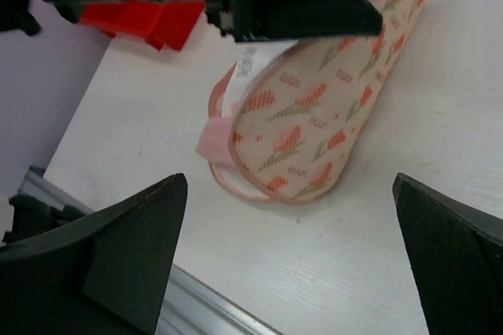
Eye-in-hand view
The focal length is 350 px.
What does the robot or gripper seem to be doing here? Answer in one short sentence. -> It seems to be reaching toward or handling a patterned cloth item on a table.
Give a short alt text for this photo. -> Black gripper above a flower-print item on a white table
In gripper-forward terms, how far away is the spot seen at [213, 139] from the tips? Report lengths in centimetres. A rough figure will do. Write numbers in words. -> Nineteen centimetres
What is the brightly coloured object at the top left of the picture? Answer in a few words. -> a red plastic container, partly in view
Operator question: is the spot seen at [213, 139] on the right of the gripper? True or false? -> False
